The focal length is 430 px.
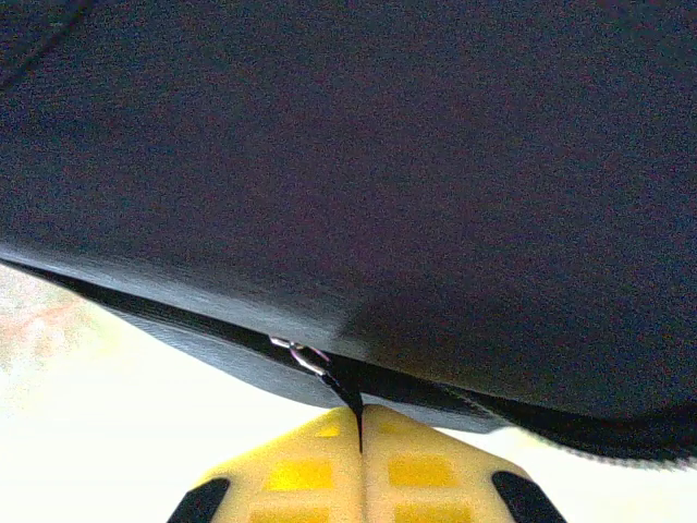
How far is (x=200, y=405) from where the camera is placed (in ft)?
0.59

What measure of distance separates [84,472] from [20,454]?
0.03 m

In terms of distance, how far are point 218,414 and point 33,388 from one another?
3.34 inches

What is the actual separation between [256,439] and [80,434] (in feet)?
0.26

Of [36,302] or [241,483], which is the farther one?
[36,302]

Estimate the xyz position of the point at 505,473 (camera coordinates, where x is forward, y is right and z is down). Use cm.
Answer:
(6.3, 2.3, 3.2)

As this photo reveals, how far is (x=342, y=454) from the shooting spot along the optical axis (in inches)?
2.74

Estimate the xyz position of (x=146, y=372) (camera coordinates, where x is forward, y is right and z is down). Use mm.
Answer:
(182, -88, 47)

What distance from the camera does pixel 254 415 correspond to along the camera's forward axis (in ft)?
0.58

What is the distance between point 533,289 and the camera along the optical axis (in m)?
0.07

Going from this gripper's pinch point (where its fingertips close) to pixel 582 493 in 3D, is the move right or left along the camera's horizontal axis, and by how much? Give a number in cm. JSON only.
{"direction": "right", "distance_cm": 9.0}

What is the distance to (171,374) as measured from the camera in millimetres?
181

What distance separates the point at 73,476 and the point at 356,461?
0.584 ft

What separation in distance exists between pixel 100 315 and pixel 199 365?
0.163 feet

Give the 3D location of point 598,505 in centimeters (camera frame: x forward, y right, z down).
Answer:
(16.6, 9.8, 9.6)

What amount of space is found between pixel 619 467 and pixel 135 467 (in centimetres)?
19.9

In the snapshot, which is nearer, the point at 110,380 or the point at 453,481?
the point at 453,481

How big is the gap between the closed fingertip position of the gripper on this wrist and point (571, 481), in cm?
12.4

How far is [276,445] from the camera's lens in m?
0.07

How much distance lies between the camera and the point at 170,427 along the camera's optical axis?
180 mm

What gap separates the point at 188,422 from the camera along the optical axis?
179mm

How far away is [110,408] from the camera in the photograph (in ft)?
0.60

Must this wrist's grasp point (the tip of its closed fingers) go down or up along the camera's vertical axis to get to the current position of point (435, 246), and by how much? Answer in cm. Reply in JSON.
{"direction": "up", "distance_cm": 3.9}

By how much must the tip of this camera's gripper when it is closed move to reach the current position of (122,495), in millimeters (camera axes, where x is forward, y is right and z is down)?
(87, -100, 64)

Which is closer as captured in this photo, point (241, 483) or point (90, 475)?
point (241, 483)
